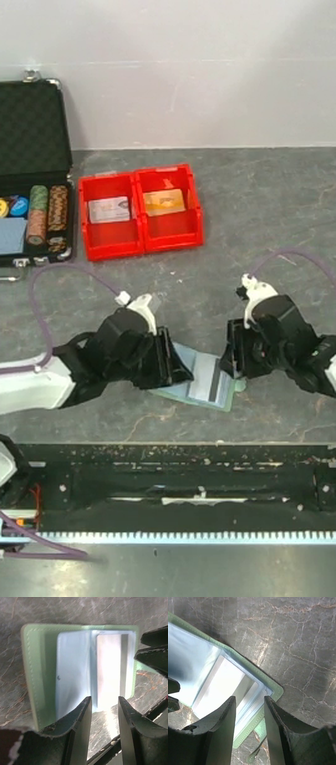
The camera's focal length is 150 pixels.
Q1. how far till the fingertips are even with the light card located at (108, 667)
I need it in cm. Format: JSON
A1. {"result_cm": 4.7}

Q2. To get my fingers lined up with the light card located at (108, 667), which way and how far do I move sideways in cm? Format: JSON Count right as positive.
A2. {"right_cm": 0.5}

